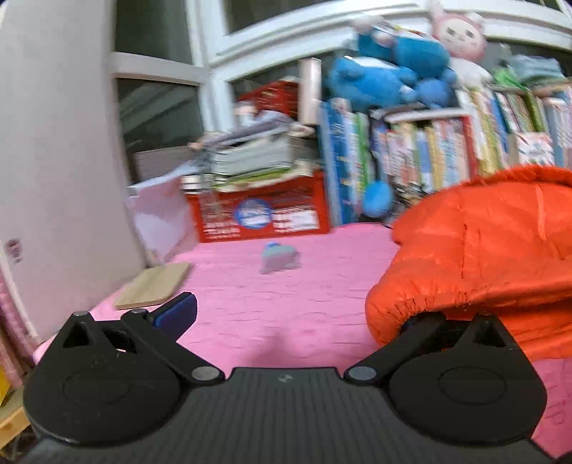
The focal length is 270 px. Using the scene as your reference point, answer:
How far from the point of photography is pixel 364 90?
1.618 feet

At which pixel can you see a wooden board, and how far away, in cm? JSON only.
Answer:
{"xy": [157, 286], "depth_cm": 43.6}

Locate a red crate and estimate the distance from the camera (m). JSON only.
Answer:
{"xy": [264, 211], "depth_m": 0.616}

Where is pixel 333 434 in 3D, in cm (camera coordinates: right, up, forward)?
(0.9, -3.9, 4.0)

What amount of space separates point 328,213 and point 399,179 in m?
0.175

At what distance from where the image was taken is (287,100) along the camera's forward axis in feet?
1.802

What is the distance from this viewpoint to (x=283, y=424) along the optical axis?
1.70 inches

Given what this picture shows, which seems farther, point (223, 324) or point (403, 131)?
point (403, 131)

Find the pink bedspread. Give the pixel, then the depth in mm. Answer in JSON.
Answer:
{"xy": [271, 307], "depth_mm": 327}

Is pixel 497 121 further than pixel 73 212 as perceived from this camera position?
Yes

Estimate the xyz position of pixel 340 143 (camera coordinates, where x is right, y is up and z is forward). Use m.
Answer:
(0.115, 0.185, 0.533)

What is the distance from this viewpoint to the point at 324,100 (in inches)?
20.67

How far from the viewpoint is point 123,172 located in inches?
19.31

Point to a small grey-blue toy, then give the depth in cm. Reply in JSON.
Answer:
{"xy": [278, 257], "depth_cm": 44.9}

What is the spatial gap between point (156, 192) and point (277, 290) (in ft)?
1.319

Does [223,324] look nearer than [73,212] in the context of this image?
Yes

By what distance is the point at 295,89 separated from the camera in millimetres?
550

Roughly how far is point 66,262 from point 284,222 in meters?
0.465

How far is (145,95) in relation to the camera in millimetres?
572

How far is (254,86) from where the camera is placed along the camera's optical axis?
2.512 ft

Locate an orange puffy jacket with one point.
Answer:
(493, 257)

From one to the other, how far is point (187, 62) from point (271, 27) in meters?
0.315
